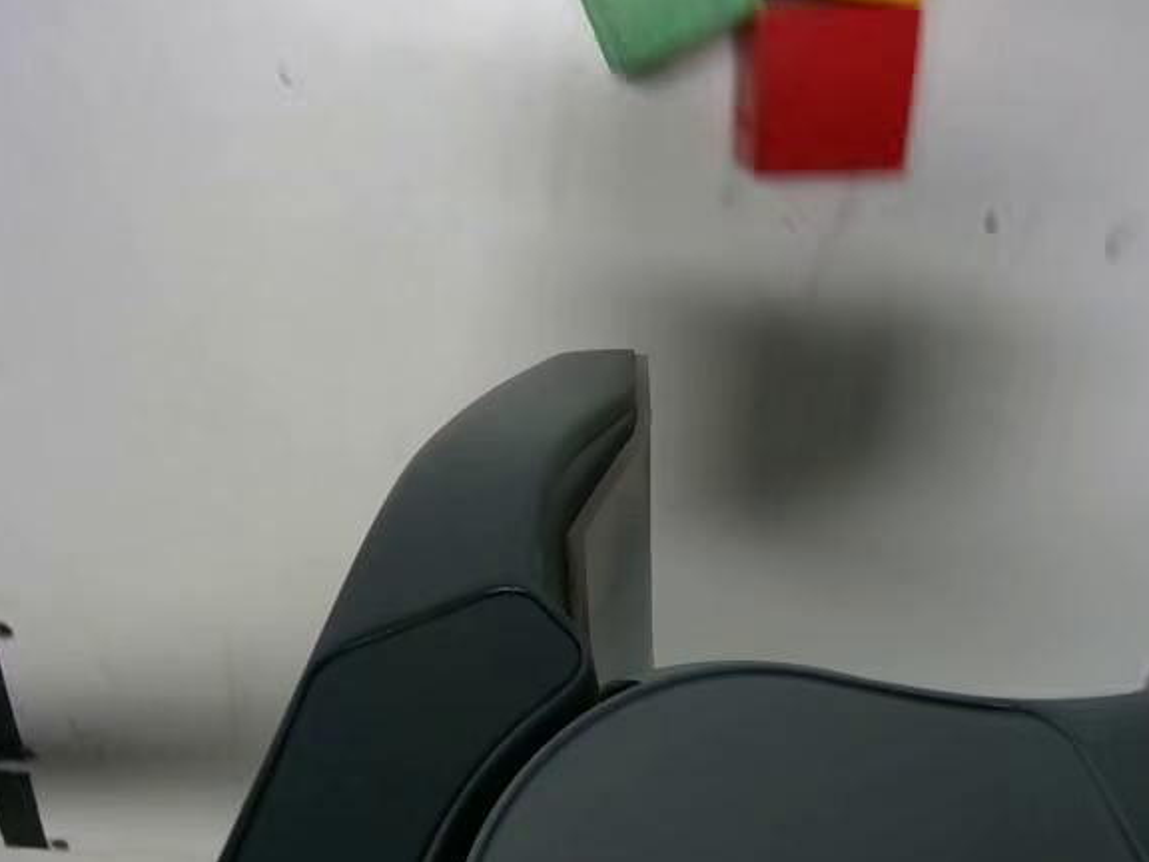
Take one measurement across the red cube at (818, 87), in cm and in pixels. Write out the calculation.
Actual size ≈ 5.0 cm
Endpoints: (739, 84), (912, 91)
Apparent size = sqrt((912 - 739)^2 + (91 - 84)^2) = 173 px
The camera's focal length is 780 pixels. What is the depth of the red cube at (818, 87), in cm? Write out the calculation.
Depth = focal length * actual size / apparent size = 780 * 5.0 / 173 = 22.5 cm
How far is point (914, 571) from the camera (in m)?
0.319
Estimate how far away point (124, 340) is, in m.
0.259
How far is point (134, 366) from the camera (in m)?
0.264
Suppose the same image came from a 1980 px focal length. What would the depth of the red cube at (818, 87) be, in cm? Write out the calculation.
Depth = focal length * actual size / apparent size = 1980 * 5.0 / 173 = 57.2 cm
